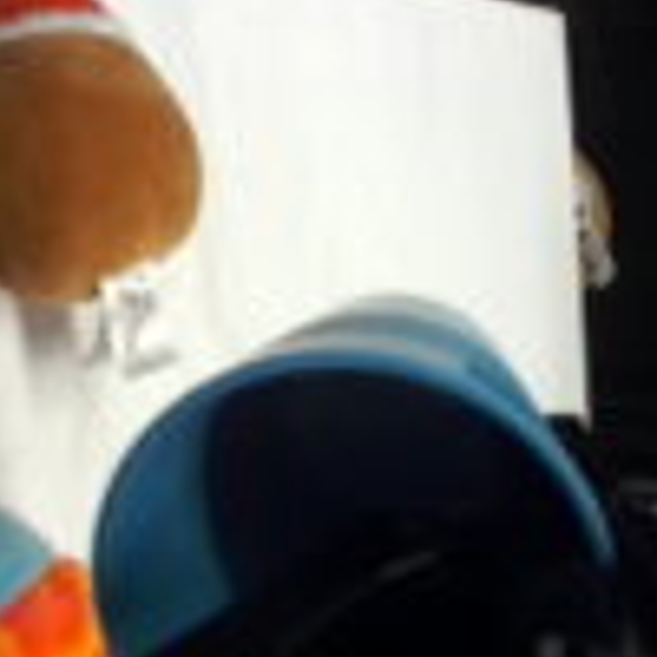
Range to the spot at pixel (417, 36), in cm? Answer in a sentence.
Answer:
The spot at pixel (417, 36) has a depth from the camera of 55.4 cm.
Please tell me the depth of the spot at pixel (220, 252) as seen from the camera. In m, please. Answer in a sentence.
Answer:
Relative to the camera, the spot at pixel (220, 252) sits at a depth of 0.425 m.
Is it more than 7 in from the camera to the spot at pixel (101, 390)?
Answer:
yep
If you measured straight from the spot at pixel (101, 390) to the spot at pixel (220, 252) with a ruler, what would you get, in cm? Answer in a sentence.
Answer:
The direct distance between the spot at pixel (101, 390) and the spot at pixel (220, 252) works out to 9.7 cm.
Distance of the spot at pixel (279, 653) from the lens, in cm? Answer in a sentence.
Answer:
The camera is separated from the spot at pixel (279, 653) by 9.1 cm.
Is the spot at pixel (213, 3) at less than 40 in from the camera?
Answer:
yep
